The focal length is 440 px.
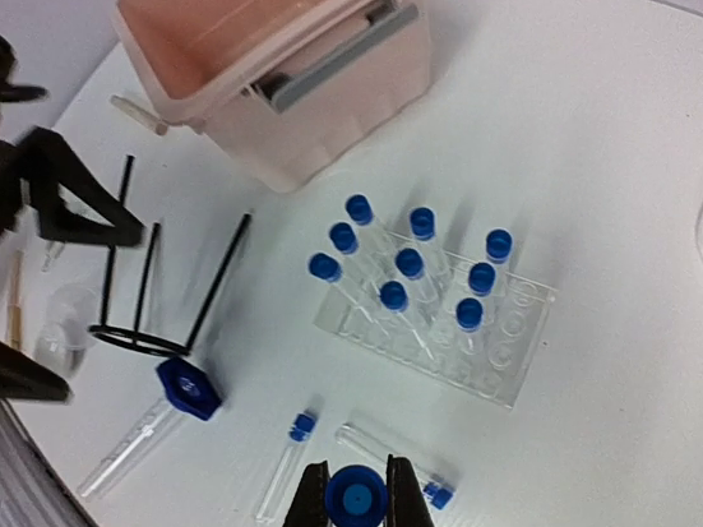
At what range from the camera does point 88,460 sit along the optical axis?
32.4 cm

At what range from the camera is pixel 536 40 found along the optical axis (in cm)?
35.0

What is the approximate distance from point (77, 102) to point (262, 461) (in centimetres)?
62.0

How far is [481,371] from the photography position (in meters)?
0.263

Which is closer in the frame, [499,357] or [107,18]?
[499,357]

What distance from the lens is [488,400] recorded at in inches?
10.07

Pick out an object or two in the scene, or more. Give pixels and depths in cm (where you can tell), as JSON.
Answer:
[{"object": "clear tube rack", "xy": [436, 309]}, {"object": "blue-tipped brush", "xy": [188, 389], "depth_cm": 28.6}, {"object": "black wire ring stand", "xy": [146, 271]}, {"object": "beige tub", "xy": [290, 54], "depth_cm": 23.2}]

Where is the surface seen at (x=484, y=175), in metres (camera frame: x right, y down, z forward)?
(0.100, -0.066, 0.315)

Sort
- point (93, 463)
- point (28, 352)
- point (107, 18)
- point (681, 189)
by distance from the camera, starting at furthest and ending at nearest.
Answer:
point (107, 18)
point (28, 352)
point (93, 463)
point (681, 189)

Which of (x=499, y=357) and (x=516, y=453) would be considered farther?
(x=499, y=357)

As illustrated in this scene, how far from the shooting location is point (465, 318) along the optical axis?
197mm

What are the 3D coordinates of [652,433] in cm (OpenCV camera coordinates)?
(18.6, 10.6, 21.3)

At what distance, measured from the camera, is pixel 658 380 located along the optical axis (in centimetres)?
22.3

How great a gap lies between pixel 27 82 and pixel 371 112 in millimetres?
579

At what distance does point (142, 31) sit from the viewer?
34.0cm

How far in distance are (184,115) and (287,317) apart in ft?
0.530

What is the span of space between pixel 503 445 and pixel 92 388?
0.353m

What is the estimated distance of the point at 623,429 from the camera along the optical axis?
0.724ft
